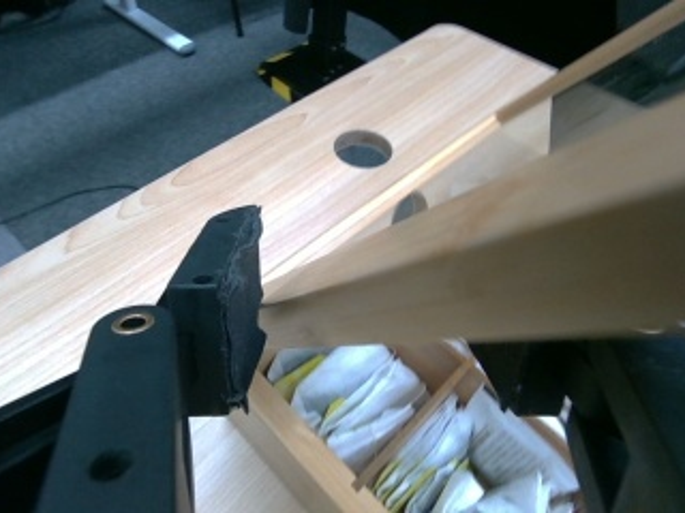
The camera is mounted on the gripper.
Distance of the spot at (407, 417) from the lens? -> approx. 0.195 m
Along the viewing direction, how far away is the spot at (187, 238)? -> approx. 0.322 m
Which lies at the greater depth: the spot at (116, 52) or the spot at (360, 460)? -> the spot at (116, 52)
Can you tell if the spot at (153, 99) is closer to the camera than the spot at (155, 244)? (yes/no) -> no
